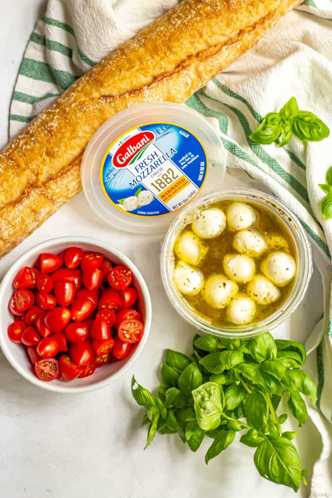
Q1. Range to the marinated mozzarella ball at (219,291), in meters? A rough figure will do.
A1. about 0.58 meters

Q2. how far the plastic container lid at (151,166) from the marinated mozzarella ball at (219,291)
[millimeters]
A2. about 120 millimeters

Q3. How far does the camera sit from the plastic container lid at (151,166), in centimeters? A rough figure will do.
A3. about 60 centimeters

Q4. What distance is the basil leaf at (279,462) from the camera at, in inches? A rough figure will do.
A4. about 21 inches

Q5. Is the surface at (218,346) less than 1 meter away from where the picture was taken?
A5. yes

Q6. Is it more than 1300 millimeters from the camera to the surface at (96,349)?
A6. no

